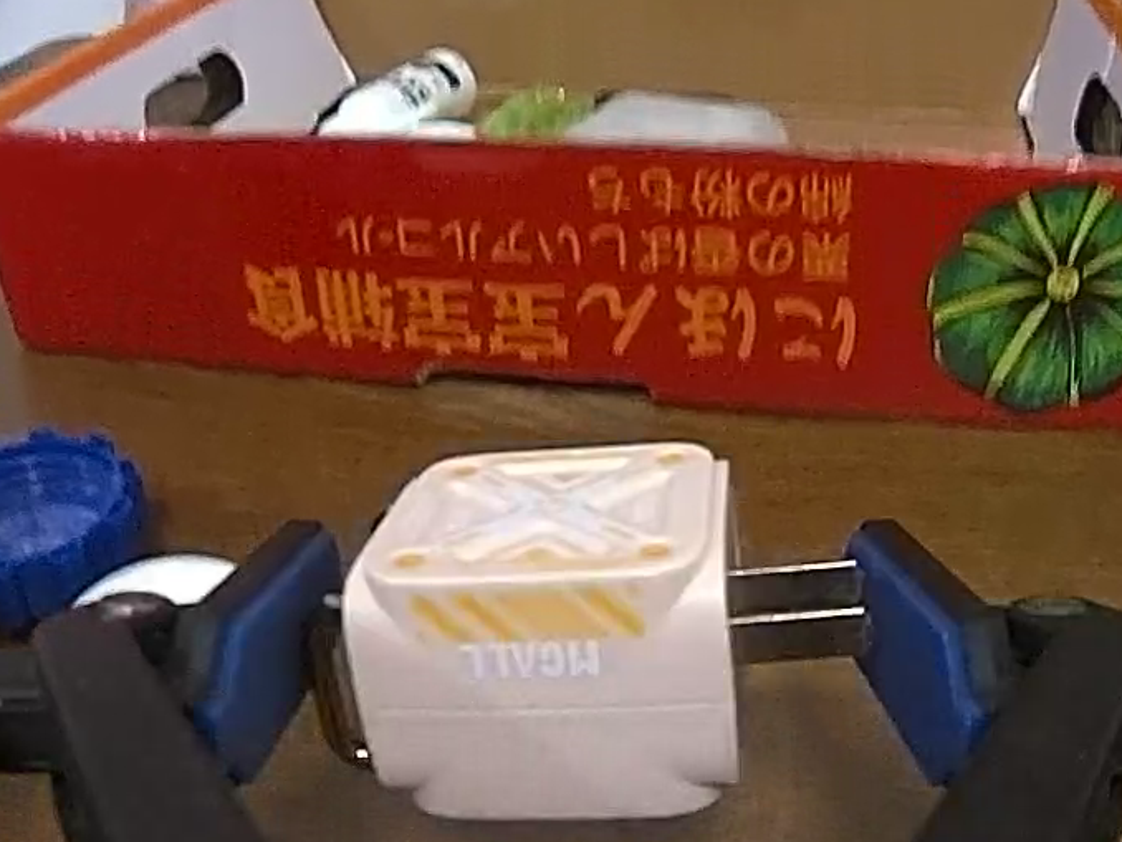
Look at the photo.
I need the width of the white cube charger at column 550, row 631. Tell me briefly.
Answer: 3.9 cm
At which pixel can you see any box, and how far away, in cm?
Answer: column 591, row 285, 28.9 cm
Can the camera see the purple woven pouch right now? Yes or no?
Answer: No
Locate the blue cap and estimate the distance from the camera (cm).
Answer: column 30, row 518, 24.4 cm
